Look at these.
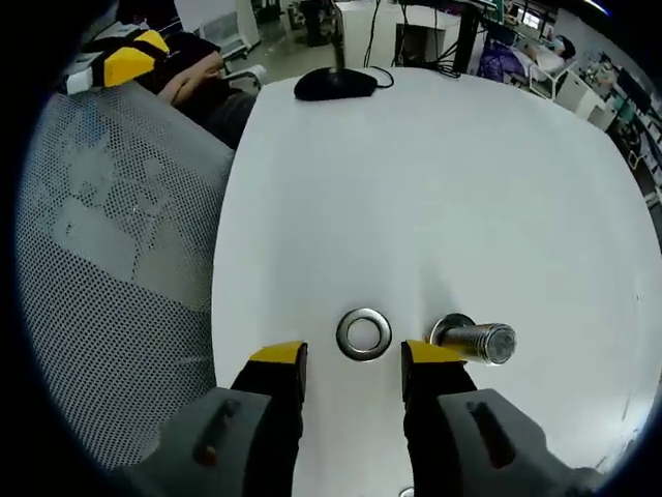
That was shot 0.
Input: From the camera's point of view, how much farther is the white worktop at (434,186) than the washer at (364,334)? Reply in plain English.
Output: I'd say 1.6 inches.
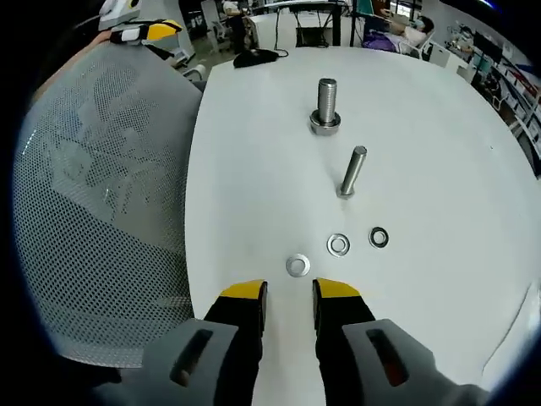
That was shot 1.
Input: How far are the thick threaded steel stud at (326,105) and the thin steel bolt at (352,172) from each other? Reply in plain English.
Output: roughly 3.4 inches
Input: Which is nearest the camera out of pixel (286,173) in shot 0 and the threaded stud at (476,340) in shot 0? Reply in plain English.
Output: The threaded stud at (476,340) in shot 0 is closest.
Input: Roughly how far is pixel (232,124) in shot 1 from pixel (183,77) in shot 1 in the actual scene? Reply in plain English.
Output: They're about 8.0 inches apart.
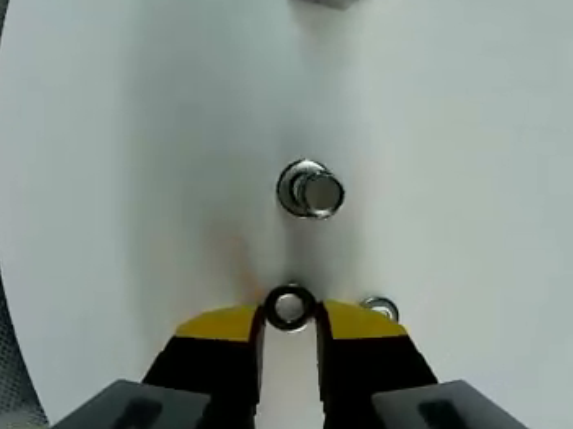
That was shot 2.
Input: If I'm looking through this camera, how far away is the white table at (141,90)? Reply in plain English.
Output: It's roughly 4.9 inches from the lens.
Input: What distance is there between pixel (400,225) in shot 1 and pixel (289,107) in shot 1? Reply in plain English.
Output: I get 8.2 inches.
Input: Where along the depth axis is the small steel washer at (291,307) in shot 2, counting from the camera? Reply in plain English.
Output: Its depth is about 5.1 inches.
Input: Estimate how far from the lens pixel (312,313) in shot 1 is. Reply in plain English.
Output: 4.8 inches or so.
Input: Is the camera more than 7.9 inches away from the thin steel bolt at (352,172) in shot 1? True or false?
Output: false
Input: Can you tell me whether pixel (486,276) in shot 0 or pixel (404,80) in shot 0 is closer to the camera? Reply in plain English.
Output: That's pixel (486,276) in shot 0.
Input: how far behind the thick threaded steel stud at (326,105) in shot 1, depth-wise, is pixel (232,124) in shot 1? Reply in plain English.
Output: Around 2.5 inches deeper.
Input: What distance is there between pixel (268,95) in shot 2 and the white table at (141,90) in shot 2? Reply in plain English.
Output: Around 2.1 inches, point to point.
